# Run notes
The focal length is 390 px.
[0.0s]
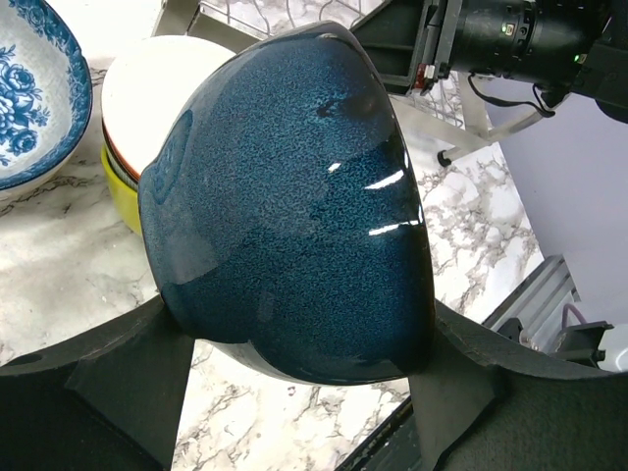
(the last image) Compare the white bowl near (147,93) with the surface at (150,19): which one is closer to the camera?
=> the white bowl near (147,93)
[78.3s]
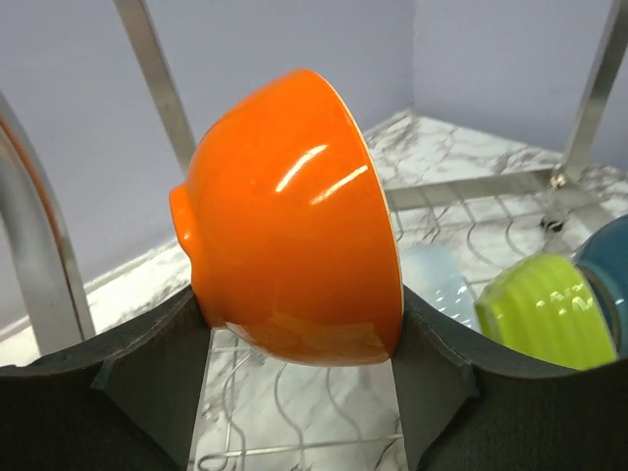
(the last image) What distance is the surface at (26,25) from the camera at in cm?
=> 34.1 cm
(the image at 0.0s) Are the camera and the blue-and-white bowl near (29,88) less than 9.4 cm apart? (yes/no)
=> no
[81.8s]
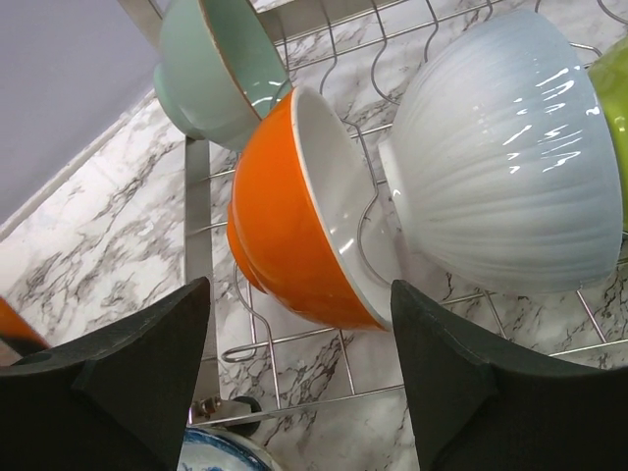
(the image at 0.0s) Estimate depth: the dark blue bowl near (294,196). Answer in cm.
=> 8.5 cm
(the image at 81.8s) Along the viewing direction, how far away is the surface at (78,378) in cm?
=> 6.8 cm
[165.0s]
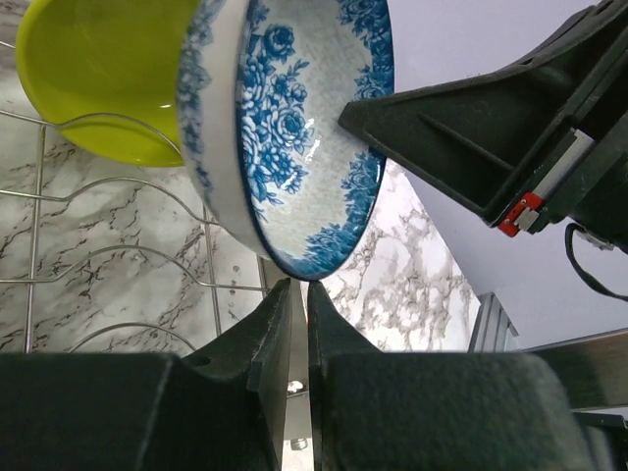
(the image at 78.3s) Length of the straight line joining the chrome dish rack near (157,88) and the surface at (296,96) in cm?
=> 25.6 cm
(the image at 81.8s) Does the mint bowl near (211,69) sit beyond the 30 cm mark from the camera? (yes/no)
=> no
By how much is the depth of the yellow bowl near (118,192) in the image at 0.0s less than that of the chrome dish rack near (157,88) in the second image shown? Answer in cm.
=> 8.9 cm
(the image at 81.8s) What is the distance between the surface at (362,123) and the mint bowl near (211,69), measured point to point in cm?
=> 15.5 cm
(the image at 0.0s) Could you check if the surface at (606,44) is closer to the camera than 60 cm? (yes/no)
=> yes
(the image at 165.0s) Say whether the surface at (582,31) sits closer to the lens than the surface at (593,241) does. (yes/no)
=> yes
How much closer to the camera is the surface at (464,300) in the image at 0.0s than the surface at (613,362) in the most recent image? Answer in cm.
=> 7.8 cm
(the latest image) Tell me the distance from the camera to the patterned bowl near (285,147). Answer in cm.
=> 18.2 cm
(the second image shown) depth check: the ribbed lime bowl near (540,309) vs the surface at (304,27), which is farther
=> the surface at (304,27)
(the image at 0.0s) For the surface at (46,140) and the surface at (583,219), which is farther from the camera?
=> the surface at (583,219)
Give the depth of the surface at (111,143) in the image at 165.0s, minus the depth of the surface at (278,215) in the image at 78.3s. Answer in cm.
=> 10.2 cm
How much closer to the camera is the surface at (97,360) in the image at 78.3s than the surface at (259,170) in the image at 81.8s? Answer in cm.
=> 7.4 cm
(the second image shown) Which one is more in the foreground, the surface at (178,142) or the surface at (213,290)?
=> the surface at (213,290)
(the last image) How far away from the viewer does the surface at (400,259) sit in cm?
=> 47.4 cm
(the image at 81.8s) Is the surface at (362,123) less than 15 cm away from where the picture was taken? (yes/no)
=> no
